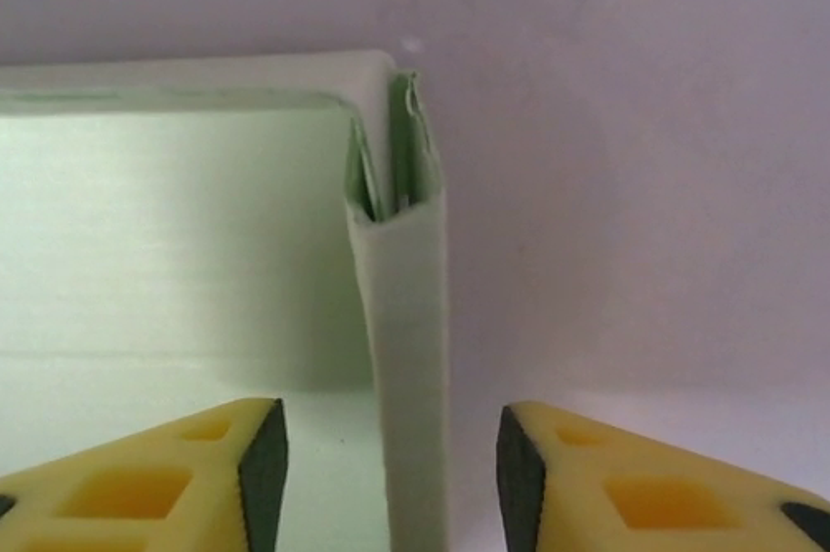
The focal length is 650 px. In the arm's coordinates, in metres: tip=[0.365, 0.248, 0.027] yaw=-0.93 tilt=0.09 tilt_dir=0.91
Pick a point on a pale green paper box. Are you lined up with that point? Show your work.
Pale green paper box: at (113, 250)
Where the gripper would land: (393, 428)
Offset right in the picture: about -0.039 m
Offset up in the picture: about 0.025 m
Picture right, in the arm's axes = (cos(yaw), sin(yaw)) = (cos(-0.93), sin(-0.93)) = (0.598, -0.802)
Picture up, in the arm's axes = (-sin(yaw), cos(yaw)) = (0.802, 0.598)
Move = offset right * picture right + offset up * picture up = -0.039 * (0.598, -0.802) + 0.025 * (0.802, 0.598) = (-0.003, 0.046) m
New position = tip + move = (0.365, 0.248) + (-0.003, 0.046) = (0.362, 0.294) m
Distance to move = sqrt((-0.003)^2 + 0.046^2) = 0.046 m
Lined up (within 0.02 m)? 0.046 >= 0.02, so no
